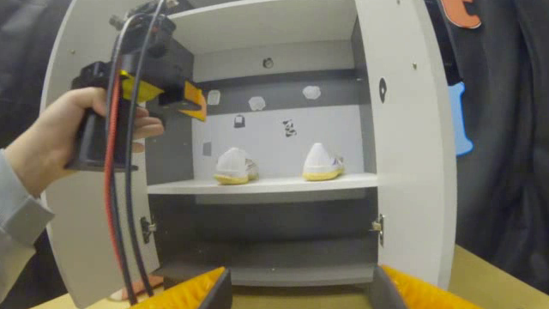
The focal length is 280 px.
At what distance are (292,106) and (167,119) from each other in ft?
1.134

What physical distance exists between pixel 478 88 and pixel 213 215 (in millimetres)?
1057

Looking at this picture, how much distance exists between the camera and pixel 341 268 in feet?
1.691

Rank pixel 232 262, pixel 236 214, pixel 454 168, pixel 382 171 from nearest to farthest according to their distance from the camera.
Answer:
pixel 454 168 < pixel 382 171 < pixel 232 262 < pixel 236 214

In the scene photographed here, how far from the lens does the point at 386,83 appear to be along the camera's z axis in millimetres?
374

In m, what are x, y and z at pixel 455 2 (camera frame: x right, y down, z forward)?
(0.744, -0.750, 0.809)

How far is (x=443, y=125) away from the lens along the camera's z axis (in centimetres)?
22.3

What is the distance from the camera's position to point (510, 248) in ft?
2.585

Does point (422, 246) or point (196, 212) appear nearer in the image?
point (422, 246)

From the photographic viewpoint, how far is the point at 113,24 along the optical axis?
40.1cm

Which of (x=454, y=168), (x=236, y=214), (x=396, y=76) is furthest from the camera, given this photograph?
(x=236, y=214)

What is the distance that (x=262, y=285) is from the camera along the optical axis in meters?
0.492

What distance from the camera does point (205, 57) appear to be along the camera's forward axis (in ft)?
2.657

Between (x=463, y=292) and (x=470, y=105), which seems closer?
(x=463, y=292)

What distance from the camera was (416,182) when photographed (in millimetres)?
290

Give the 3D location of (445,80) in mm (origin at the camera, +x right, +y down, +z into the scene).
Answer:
(166, -85, 224)

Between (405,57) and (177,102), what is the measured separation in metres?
0.283

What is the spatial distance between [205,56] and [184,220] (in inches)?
22.20

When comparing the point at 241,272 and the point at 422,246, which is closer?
the point at 422,246

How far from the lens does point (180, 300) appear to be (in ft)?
0.347

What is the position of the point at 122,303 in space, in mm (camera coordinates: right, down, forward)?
(-391, 411, 511)

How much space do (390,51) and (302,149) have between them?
1.523ft

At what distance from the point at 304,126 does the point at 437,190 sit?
551 millimetres
